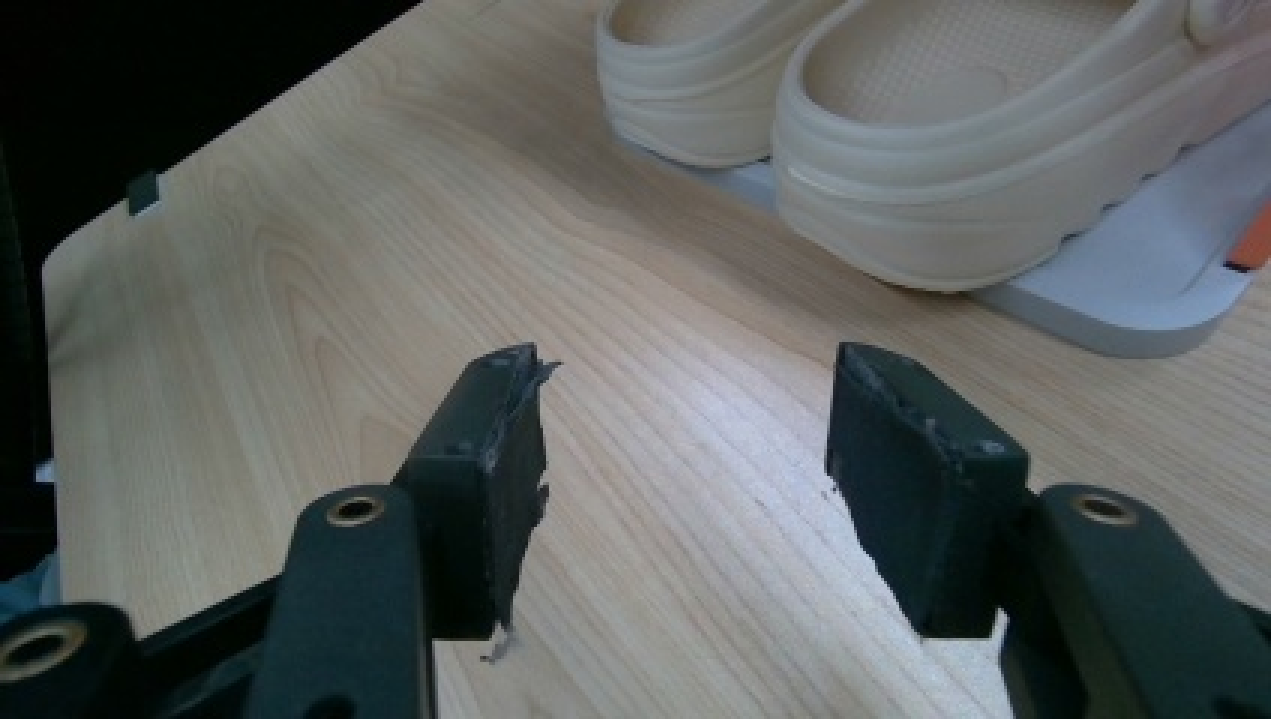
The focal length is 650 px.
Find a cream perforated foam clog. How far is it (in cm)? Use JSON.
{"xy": [981, 115], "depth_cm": 14.9}
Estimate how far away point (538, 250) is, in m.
0.271
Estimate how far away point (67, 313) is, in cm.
36.7
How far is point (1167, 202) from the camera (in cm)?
18.4
